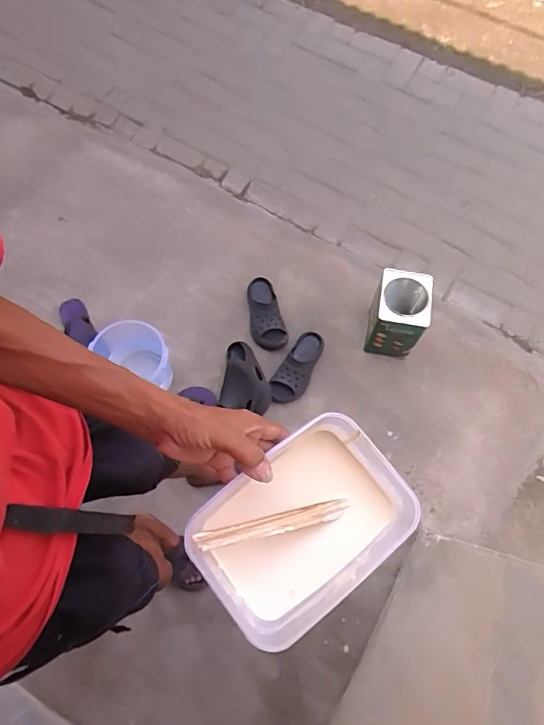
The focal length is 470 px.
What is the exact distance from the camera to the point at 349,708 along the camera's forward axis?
107.3cm

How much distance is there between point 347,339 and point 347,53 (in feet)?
4.58

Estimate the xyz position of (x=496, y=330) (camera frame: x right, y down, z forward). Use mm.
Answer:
(778, -113, 1620)

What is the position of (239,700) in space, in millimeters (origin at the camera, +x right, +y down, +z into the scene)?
(-85, 888, 1241)

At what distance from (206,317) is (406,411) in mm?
714

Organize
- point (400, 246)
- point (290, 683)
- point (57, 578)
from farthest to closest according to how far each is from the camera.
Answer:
point (400, 246) > point (290, 683) > point (57, 578)

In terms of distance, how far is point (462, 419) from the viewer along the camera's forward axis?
56.96 inches

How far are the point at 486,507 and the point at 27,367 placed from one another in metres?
1.40

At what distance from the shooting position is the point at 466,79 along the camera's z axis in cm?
196.4

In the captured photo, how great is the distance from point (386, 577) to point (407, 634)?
12.01 inches

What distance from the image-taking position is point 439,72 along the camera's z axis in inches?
79.24

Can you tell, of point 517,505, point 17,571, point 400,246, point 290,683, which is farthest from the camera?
point 400,246

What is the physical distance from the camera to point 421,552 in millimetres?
1207

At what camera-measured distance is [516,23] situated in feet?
6.96

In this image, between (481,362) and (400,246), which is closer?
(481,362)

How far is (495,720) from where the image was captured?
22.43 inches

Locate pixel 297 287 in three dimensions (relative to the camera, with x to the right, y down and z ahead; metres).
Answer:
(0.087, -0.254, 1.597)

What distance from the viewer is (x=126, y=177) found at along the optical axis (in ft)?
6.05

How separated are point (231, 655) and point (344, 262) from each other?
126.2 cm

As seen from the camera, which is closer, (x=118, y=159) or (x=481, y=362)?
(x=481, y=362)

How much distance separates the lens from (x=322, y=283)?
159.7 centimetres

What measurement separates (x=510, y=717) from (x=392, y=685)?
0.49 metres

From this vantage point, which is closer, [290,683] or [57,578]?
[57,578]
